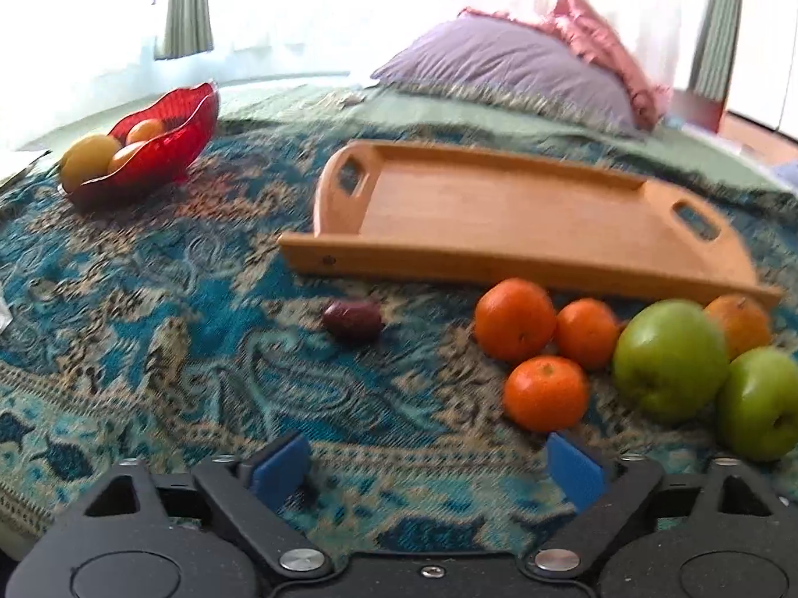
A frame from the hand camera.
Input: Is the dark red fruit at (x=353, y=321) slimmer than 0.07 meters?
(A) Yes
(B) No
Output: A
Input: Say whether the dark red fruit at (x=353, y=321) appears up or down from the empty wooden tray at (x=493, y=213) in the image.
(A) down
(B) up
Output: A
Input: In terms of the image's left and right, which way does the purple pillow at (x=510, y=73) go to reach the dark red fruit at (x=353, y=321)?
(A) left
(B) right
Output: A
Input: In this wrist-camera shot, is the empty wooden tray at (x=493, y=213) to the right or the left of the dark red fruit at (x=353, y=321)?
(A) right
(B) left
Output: A
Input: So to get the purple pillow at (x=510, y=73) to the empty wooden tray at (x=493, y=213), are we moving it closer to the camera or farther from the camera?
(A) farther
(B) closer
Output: B
